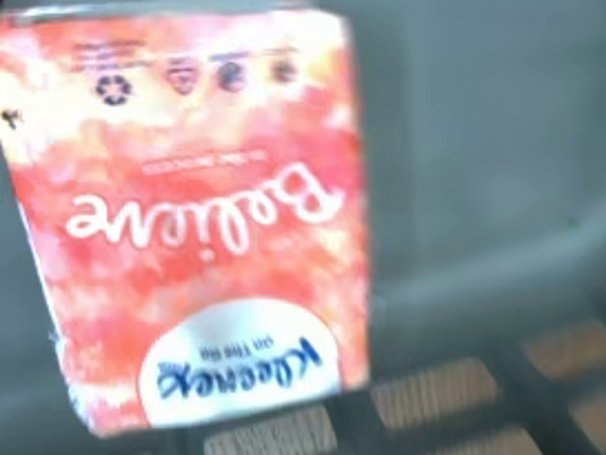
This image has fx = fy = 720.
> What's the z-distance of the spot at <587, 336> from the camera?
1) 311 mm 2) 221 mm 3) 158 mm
3
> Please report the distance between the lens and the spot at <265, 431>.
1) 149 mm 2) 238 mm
1
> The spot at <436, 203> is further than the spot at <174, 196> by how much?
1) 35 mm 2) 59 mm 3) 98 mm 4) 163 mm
1
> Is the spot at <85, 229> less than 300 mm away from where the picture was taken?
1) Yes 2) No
1
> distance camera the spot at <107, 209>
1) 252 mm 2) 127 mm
2
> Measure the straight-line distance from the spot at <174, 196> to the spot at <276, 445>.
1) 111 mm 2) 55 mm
2
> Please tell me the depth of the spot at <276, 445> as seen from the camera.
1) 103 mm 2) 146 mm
2
